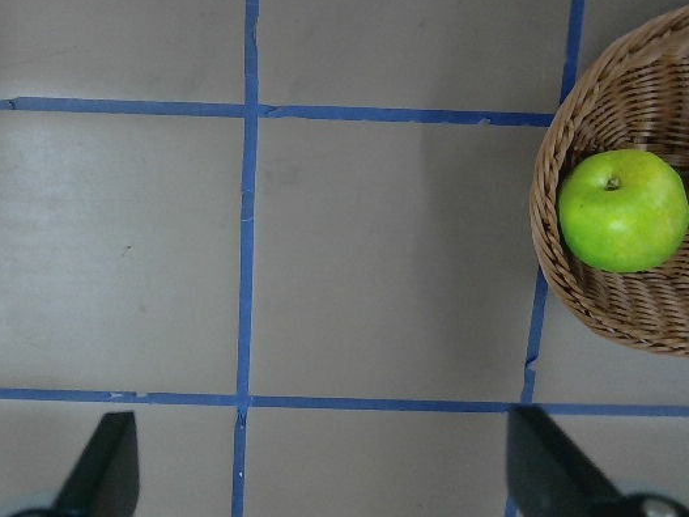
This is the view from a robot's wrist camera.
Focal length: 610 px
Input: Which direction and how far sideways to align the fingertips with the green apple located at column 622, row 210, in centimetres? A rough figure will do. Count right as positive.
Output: +22
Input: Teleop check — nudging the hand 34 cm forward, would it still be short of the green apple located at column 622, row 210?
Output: no
